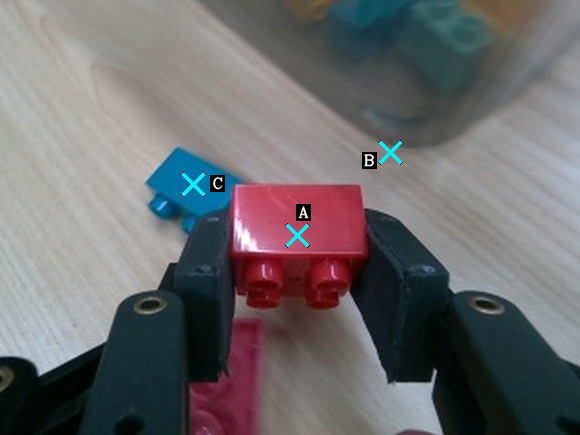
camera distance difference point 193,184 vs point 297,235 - 0.052 m
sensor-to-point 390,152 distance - 0.156 m
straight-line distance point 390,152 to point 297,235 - 0.086 m
